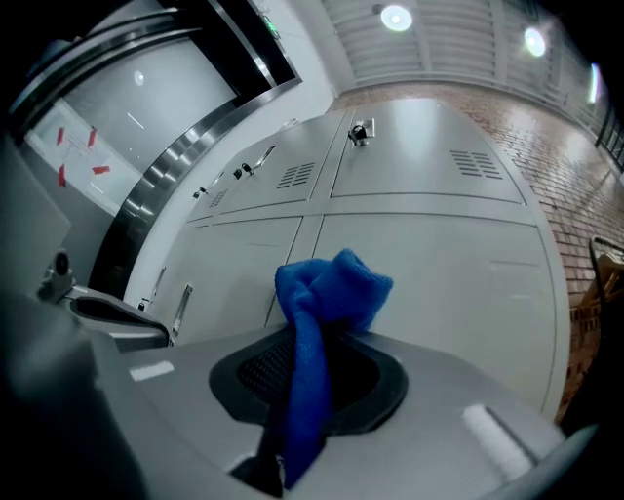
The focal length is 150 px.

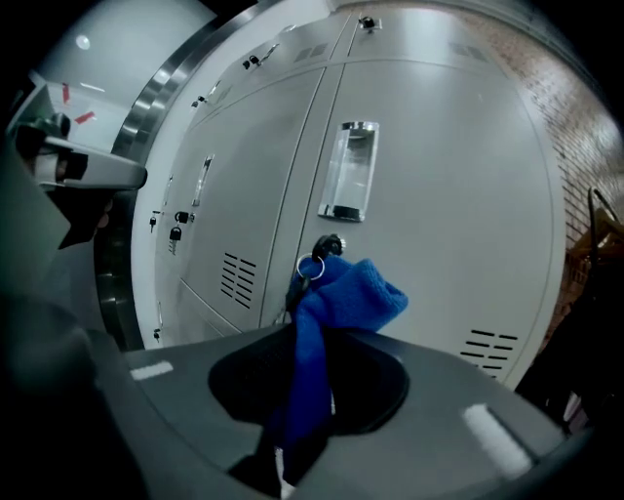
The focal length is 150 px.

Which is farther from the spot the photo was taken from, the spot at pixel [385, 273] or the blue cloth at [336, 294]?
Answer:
The spot at pixel [385, 273]
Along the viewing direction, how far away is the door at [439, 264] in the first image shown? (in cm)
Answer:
About 10.4 centimeters
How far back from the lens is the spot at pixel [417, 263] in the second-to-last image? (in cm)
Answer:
About 11.2 centimeters
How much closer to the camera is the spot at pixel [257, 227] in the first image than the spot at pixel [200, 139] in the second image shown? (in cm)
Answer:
5.3 centimeters
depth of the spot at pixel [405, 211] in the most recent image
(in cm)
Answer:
About 10.6 centimeters
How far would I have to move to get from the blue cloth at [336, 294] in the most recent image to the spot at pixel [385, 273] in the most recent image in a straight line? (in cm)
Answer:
About 5.0 centimeters
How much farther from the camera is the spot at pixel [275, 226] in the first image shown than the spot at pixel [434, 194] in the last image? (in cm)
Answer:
11.5 centimeters
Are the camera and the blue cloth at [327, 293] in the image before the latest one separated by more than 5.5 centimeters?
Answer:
Yes
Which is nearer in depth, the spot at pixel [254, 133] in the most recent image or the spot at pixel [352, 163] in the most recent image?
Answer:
The spot at pixel [352, 163] in the most recent image
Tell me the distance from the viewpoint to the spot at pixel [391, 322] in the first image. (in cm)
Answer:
About 10.1 centimeters
